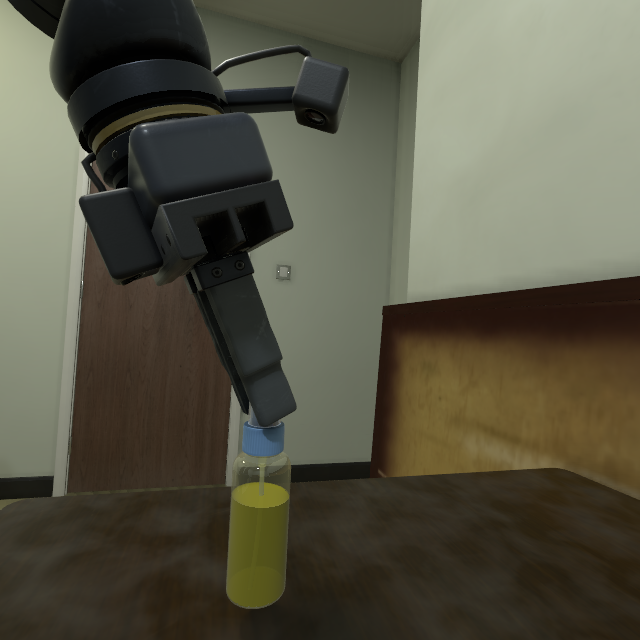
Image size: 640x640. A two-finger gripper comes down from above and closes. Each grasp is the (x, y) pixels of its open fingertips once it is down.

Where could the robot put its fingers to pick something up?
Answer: [[206, 550], [307, 548]]

